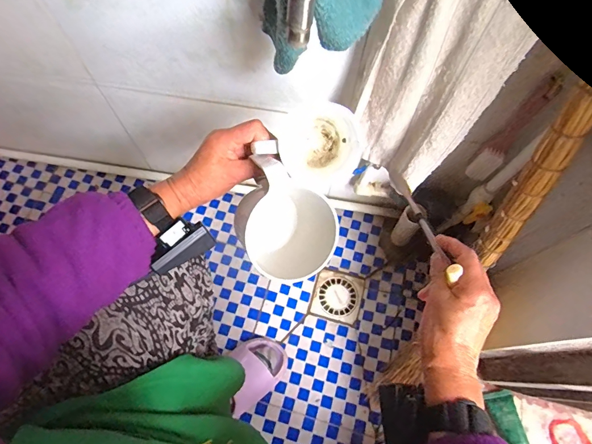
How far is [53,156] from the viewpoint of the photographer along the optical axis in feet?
3.047

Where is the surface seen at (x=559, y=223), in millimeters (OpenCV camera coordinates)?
(382, 2, 541)

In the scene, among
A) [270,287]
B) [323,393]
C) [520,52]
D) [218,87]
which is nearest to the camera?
[520,52]

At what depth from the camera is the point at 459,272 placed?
1.163 feet

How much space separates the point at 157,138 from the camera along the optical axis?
82.9 cm

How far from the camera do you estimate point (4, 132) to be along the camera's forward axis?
873mm

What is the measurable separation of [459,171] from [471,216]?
0.092m

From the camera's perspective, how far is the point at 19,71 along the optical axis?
666mm

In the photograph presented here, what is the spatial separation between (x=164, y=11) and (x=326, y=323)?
2.192ft

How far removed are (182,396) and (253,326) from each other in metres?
0.372

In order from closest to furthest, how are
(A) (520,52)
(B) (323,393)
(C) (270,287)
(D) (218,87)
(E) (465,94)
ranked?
(A) (520,52)
(E) (465,94)
(D) (218,87)
(B) (323,393)
(C) (270,287)

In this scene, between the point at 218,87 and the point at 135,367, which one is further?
the point at 218,87

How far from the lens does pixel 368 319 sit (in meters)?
0.845

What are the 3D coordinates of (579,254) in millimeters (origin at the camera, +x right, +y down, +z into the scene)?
(368, 42, 485)

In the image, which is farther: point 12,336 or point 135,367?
point 135,367

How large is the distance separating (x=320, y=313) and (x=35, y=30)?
29.05 inches

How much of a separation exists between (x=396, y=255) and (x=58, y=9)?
2.543ft

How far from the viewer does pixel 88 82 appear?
0.656 meters

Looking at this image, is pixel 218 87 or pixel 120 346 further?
pixel 218 87

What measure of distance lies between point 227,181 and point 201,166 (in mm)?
31

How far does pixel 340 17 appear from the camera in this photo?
1.150 ft

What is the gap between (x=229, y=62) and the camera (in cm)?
57.3

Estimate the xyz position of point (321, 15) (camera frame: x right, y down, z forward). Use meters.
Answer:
(0.023, -0.190, 0.343)
